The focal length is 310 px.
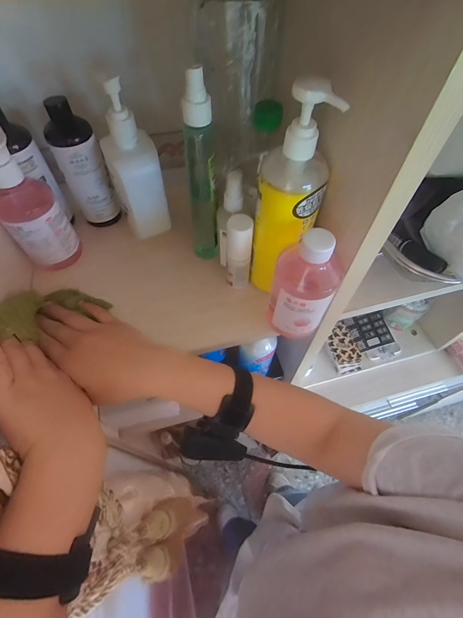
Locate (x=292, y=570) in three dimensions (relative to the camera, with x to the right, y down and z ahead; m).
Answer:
(0.062, 0.266, 0.311)

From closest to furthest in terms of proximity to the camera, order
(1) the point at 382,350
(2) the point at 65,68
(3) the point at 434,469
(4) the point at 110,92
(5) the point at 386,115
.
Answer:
(5) the point at 386,115, (3) the point at 434,469, (4) the point at 110,92, (2) the point at 65,68, (1) the point at 382,350

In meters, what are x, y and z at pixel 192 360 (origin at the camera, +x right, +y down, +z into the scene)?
(-0.042, 0.055, 0.325)

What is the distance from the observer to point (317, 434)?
0.33m

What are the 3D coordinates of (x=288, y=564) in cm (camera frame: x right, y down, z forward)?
(6.0, 26.9, 32.1)

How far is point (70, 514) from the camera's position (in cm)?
21.8

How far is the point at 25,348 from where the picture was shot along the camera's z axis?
299 mm

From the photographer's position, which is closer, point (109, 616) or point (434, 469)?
point (434, 469)

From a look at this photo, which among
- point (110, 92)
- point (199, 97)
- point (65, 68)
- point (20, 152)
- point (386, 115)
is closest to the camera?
point (386, 115)

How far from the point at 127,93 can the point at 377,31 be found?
34.7 cm

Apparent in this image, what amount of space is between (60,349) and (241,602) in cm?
33.8

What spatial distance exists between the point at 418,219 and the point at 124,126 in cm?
34.8

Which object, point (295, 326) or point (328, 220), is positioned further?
point (295, 326)

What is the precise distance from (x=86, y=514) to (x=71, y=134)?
1.282 ft

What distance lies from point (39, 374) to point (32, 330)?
0.07 m

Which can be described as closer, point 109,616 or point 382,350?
point 109,616

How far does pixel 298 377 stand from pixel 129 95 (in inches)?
22.37

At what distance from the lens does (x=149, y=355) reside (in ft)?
1.03

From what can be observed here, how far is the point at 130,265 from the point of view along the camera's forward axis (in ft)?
1.47

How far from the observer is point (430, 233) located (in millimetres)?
341

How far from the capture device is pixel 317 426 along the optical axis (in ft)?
1.09

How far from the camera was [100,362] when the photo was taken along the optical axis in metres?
0.31

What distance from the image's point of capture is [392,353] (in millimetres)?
684
